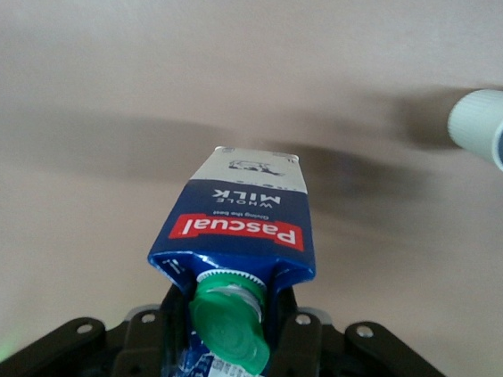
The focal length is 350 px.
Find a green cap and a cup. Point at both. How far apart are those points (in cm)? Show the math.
Green cap: at (226, 307), depth ≈ 12.4 cm
Cup: at (493, 124), depth ≈ 35.1 cm
Difference across the image ≈ 27.3 cm
Depth difference = 35.1 − 12.4 = 22.7 cm
Total distance = √(difference across the image² + depth difference²) = √(27.3² + 22.7²) = 35.5 cm
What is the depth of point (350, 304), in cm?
54.0
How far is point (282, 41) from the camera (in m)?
0.403
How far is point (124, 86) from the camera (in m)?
0.422
